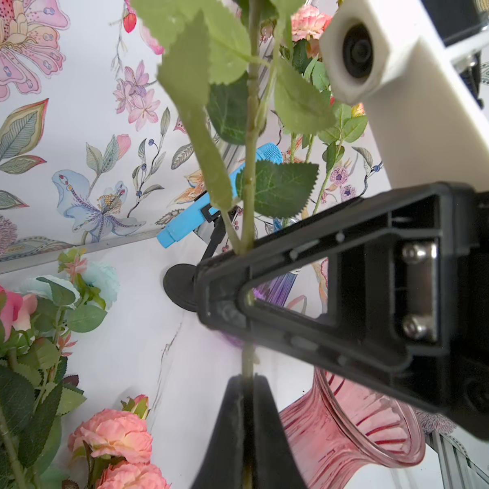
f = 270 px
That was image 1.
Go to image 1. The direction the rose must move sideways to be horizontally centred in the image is right.
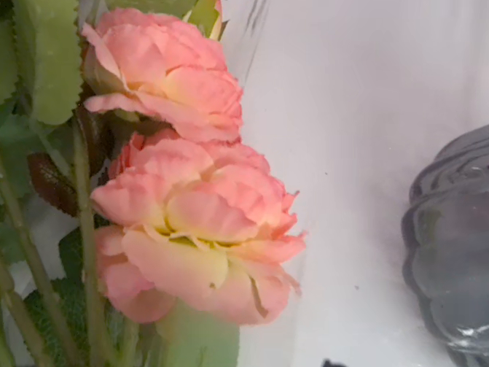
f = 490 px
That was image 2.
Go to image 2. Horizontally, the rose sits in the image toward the left.
